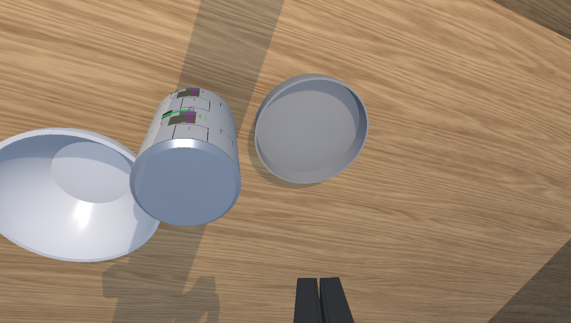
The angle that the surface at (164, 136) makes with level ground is 90 degrees.
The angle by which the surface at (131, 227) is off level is 57 degrees.
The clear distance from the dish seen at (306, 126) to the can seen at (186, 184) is 0.018 m.
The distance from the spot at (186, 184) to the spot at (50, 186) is 0.187 m.
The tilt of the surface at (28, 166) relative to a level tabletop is 50 degrees.
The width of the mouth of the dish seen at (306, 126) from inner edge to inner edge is 0.112 m.
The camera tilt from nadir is 33 degrees.
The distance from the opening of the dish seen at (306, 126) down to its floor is 0.017 m.
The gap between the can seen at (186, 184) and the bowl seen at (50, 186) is 0.007 m.
